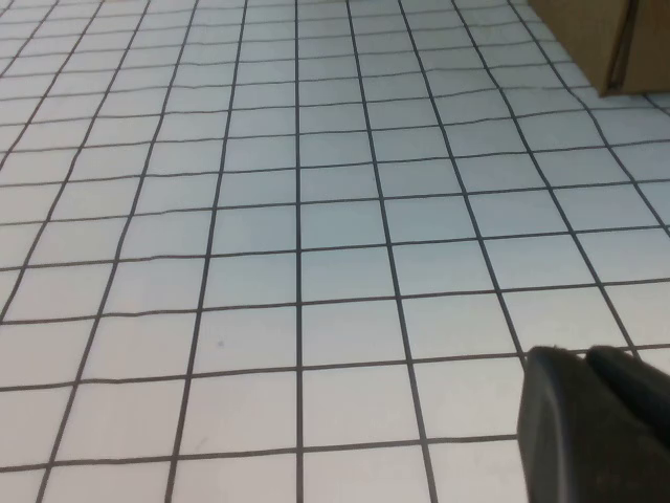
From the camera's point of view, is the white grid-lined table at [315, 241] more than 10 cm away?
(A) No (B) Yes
B
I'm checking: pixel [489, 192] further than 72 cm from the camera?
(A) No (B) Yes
A
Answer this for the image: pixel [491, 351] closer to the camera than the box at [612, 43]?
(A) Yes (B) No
A
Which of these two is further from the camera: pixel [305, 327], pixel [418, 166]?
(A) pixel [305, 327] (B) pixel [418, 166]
B
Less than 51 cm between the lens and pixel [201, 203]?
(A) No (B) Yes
B
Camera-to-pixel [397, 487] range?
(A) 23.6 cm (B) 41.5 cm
A
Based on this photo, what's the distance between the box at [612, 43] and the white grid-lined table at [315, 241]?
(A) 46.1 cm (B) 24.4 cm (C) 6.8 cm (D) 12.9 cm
B
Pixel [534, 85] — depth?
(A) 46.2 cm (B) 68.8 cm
A
